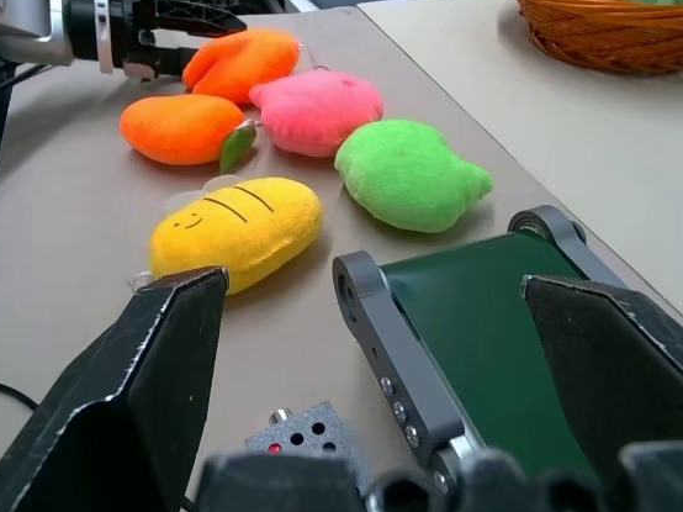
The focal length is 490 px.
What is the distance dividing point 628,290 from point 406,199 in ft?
0.736

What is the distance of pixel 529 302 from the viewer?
0.334 feet

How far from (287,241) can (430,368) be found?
4.86 inches

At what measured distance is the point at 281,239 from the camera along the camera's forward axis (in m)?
0.274

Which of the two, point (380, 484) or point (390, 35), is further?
point (390, 35)

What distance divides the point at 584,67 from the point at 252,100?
1.141 ft

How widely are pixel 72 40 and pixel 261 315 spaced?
0.993ft

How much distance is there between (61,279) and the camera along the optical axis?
297 millimetres

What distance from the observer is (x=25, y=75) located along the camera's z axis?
0.462 meters

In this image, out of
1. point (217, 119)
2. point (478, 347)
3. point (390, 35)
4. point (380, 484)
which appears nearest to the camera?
point (380, 484)

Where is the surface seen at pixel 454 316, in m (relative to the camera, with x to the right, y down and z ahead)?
(0.049, 0.026, 0.213)

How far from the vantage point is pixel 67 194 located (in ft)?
1.163

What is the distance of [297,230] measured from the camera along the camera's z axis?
0.282 metres

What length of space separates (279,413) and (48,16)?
1.206 ft

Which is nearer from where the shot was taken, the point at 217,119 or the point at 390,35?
the point at 217,119

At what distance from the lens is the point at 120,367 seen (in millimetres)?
60

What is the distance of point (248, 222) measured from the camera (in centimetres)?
26.6

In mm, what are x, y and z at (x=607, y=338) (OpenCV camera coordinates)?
(41, 13, 74)

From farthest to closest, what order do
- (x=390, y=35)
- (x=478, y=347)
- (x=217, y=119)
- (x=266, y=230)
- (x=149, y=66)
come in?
(x=390, y=35) > (x=149, y=66) > (x=217, y=119) > (x=266, y=230) > (x=478, y=347)

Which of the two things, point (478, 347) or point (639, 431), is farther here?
point (478, 347)

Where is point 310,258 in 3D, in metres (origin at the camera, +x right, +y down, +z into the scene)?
(-0.020, 0.002, 0.312)

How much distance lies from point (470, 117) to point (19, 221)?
36.8 centimetres

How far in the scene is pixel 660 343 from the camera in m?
0.064
